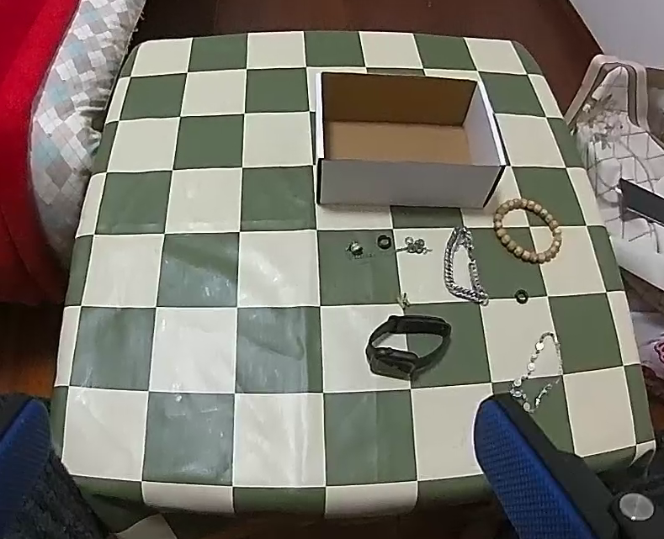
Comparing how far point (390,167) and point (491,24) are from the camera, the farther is point (491,24).
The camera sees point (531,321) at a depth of 18.9 inches.
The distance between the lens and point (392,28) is 53.6 inches.
